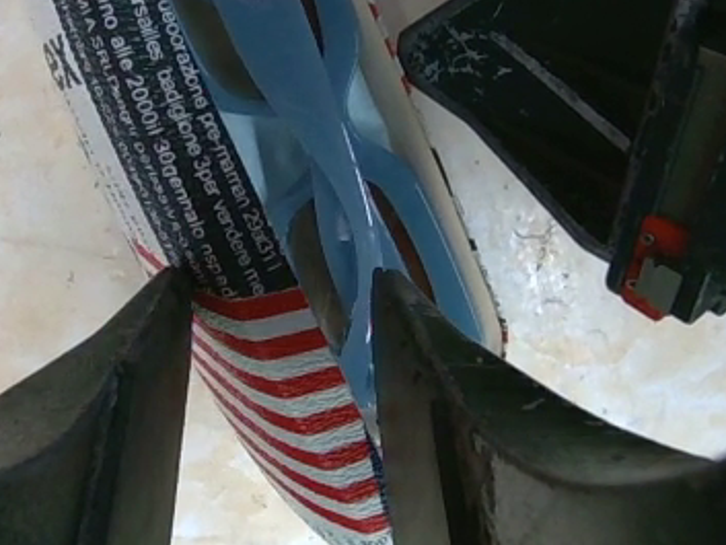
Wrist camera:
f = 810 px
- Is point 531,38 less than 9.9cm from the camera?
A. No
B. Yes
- A.
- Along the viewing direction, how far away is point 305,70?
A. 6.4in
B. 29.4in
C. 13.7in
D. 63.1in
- A.
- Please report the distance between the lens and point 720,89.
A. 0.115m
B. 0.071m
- A.
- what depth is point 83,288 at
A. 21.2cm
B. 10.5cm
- A.
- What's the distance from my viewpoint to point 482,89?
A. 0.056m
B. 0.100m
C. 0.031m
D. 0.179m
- D.
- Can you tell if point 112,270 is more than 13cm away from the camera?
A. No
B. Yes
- B.
